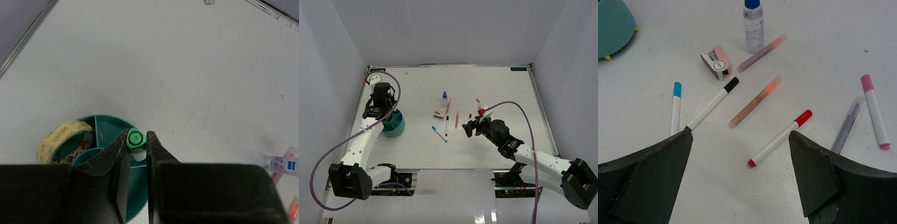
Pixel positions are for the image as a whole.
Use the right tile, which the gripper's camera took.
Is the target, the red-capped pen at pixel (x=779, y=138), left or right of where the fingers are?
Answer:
right
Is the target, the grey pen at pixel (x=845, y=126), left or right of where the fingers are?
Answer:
right
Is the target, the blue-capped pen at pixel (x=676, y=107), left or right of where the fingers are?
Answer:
left
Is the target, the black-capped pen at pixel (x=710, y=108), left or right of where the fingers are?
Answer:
left
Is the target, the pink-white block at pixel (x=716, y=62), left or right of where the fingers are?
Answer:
left
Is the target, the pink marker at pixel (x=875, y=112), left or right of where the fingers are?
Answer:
right
